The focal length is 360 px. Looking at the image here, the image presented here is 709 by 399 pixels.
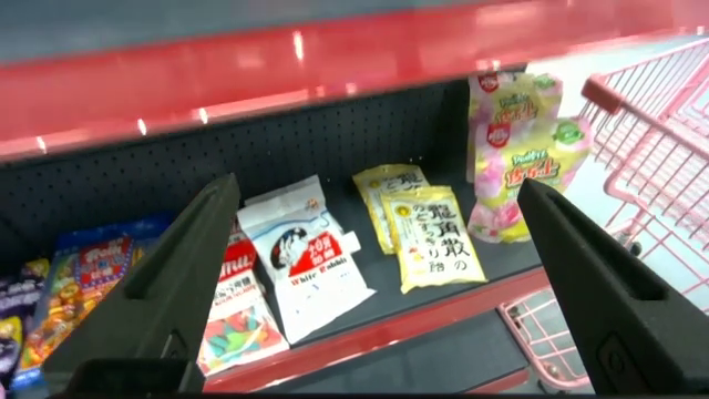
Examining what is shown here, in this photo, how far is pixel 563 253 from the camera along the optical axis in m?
0.10

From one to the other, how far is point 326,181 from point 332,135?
0.322 feet

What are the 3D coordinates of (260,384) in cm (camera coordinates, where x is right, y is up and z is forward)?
(-12.0, -22.9, 48.1)

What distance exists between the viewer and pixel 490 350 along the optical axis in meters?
0.87

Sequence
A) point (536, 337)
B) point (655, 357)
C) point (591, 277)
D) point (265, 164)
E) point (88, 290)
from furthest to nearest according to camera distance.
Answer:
point (536, 337) → point (265, 164) → point (88, 290) → point (591, 277) → point (655, 357)

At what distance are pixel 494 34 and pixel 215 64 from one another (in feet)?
0.55

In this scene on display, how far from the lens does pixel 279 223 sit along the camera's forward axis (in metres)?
0.56

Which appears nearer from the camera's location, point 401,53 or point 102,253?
point 401,53

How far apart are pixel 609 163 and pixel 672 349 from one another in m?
0.60

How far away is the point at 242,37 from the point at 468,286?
18.60 inches

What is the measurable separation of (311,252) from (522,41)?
38.9 cm

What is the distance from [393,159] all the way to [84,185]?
50.6cm

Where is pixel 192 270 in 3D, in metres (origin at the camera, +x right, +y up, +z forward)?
(-0.039, -0.015, 0.090)

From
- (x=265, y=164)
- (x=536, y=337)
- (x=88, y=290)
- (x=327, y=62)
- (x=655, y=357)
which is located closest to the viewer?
(x=655, y=357)

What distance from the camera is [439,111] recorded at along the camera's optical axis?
655 millimetres

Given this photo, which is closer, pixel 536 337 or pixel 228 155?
pixel 228 155

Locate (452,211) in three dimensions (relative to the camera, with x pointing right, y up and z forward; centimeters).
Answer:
(17.0, -0.1, 61.6)

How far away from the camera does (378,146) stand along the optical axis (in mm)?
666

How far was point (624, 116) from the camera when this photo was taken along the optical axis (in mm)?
515

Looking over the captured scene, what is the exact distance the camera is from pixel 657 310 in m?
0.08

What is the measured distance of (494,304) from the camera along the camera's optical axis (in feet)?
1.85

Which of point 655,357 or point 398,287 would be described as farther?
point 398,287

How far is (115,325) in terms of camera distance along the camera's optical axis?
7.1 cm
